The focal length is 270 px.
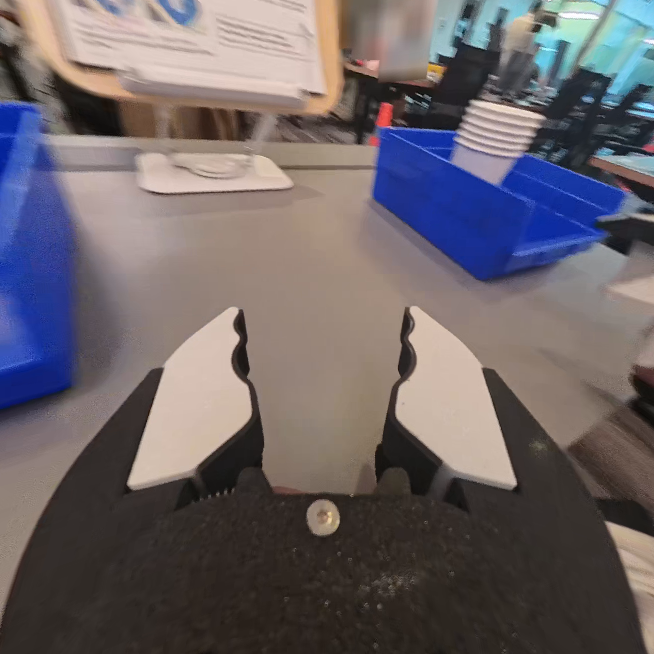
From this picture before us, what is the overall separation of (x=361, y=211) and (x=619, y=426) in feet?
4.729

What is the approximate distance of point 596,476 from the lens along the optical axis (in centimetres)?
92.1

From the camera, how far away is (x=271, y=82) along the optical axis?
35.3 cm

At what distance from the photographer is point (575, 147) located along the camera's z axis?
200.5 centimetres

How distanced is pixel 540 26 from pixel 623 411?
425.8cm

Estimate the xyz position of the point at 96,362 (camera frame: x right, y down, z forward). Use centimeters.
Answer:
(-16.7, 2.6, 19.9)

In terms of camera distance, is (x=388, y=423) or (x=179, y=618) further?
(x=388, y=423)

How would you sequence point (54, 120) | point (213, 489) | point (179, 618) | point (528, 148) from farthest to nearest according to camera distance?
point (528, 148) > point (54, 120) > point (213, 489) > point (179, 618)

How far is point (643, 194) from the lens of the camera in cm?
117.7

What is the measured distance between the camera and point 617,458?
1.010 m

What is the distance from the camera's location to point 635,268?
229 millimetres

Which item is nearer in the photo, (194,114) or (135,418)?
(135,418)

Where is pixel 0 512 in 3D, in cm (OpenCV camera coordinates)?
(-16.2, 9.2, 13.6)

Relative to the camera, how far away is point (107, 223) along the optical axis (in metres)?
0.323

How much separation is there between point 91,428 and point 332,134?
179.80 inches

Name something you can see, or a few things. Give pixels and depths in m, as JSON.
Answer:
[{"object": "gray table", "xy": [300, 247], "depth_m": 0.345}]

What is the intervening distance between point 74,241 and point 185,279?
13.5 cm

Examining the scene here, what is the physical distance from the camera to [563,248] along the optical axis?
338 millimetres
